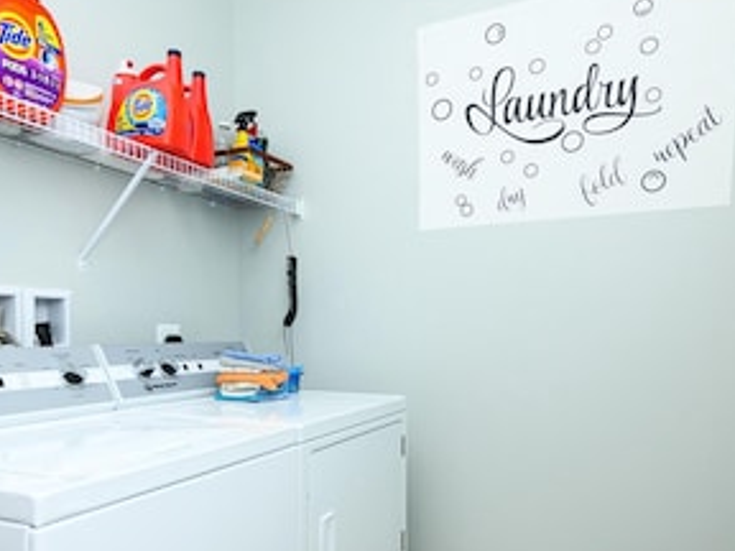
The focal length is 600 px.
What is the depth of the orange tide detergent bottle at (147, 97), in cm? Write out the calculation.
Edges: (173, 49), (174, 155)
Physical size: about 31.5 cm
Size in pixels = sqrt((174 - 173)^2 + (155 - 49)^2) = 106 px
Distance = focal length * physical size / size in pixels = 600 * 31.5 / 106 = 178.3 cm
